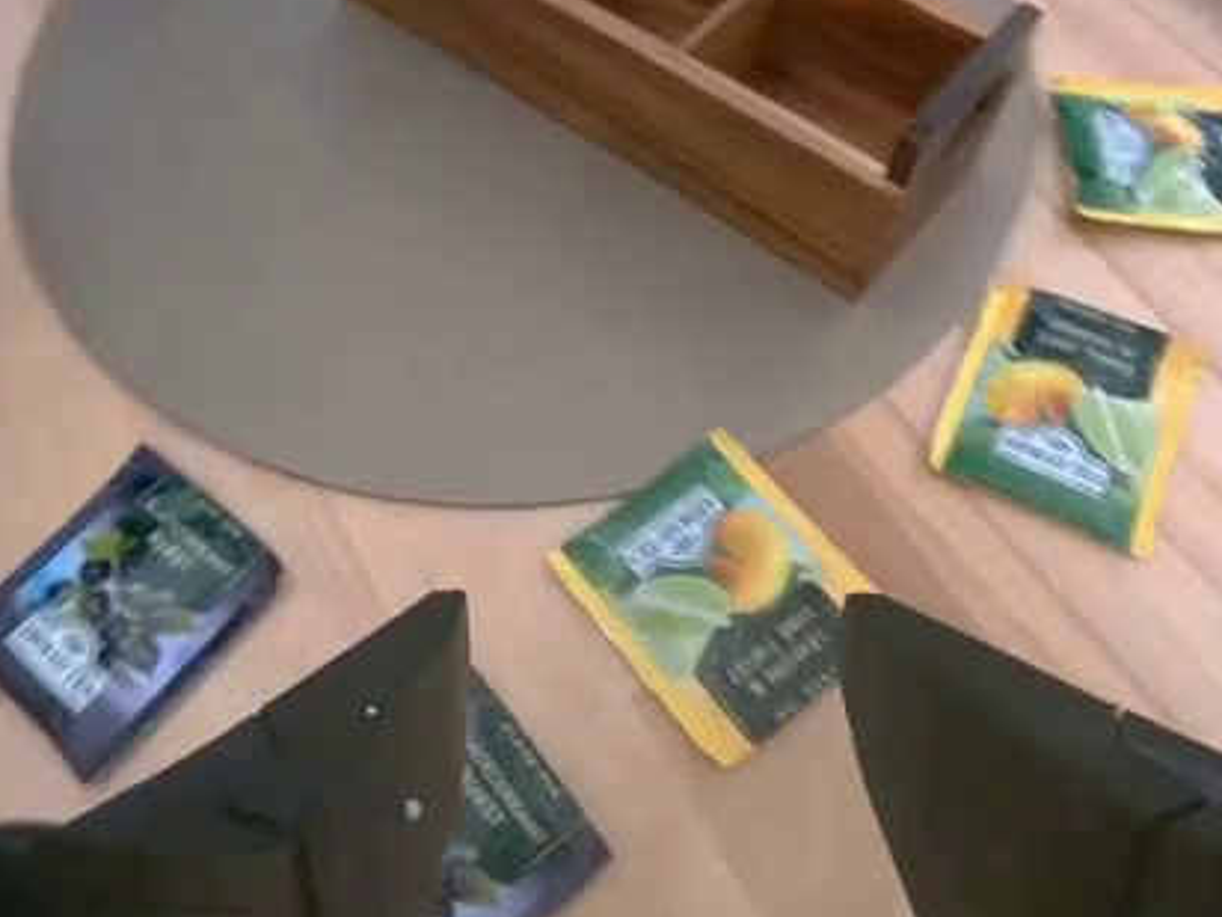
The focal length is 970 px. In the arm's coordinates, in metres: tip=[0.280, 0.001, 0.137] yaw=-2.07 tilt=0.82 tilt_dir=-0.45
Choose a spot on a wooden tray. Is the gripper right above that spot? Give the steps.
Wooden tray: at (671, 63)
Spot straight below the gripper: (650, 808)
Offset right in the image: about 0.012 m
Offset up in the image: about 0.208 m
Image right, in the arm's axes = (cos(yaw), sin(yaw)) = (cos(-2.07), sin(-2.07)) = (-0.479, -0.878)
Image up, in the arm's axes = (-sin(yaw), cos(yaw)) = (0.878, -0.479)
Move = offset right * image right + offset up * image up = 0.012 * (-0.479, -0.878) + 0.208 * (0.878, -0.479) = (0.177, -0.110) m
Target = tip + move = (0.280, 0.001) + (0.177, -0.110) = (0.457, -0.109) m
Length of the move = sqrt(0.177^2 + (-0.110)^2) = 0.208 m
Lined up (within 0.02 m)? 0.208 >= 0.02, so no
